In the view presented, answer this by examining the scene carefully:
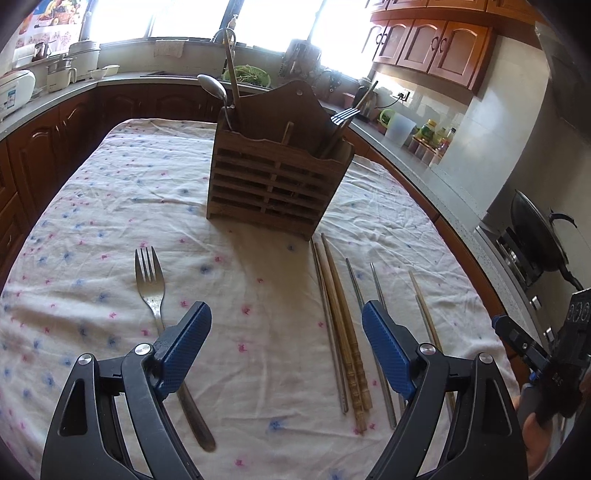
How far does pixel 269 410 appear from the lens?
14.4 cm

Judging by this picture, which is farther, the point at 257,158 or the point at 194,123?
the point at 194,123

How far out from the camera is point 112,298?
0.16 m

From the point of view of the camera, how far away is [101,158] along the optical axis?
11.82 inches

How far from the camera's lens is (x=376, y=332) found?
91 millimetres

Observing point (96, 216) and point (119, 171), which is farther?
point (119, 171)

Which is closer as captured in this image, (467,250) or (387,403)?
(387,403)

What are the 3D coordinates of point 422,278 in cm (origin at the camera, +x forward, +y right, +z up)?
(32.7, 23.0, -6.0)

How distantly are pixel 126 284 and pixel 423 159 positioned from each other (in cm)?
123.9

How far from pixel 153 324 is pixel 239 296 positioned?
0.286 ft

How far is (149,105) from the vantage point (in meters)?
0.92

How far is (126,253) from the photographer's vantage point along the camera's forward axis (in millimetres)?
199

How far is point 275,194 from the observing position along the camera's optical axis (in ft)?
0.85

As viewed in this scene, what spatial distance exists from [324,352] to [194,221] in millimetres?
210

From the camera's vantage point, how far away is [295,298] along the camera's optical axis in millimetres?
233

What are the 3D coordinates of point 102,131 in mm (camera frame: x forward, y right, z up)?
(909, -1078, 661)

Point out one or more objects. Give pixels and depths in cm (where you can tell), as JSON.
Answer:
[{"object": "white flowered cloth", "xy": [111, 192], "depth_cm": 25.1}, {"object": "wooden slatted utensil holder", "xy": [277, 177], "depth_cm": 24.5}, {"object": "spoon", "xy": [212, 89], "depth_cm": 17.0}, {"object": "metal fork", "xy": [155, 295], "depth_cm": 18.3}, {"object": "stove", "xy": [510, 253]}]

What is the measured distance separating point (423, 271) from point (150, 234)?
1.364ft
